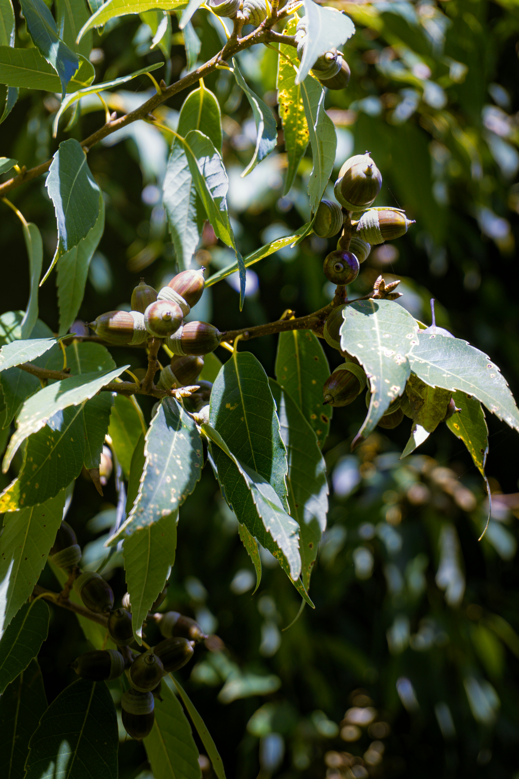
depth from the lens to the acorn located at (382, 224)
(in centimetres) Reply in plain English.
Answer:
Relative to the camera, the acorn located at (382, 224) sits at a depth of 26.7 cm.
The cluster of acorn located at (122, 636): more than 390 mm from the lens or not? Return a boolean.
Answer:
False
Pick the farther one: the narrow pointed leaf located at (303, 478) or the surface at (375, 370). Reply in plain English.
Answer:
Between the surface at (375, 370) and the narrow pointed leaf located at (303, 478), the one that lies farther from the camera is the narrow pointed leaf located at (303, 478).
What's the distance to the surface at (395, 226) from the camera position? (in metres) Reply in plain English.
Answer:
The surface at (395, 226) appears at a camera distance of 0.266 m.
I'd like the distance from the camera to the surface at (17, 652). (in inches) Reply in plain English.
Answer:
Seen from the camera, the surface at (17, 652) lies at a depth of 11.3 in.
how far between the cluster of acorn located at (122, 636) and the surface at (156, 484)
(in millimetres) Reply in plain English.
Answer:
The cluster of acorn located at (122, 636) and the surface at (156, 484) sit about 96 mm from each other.
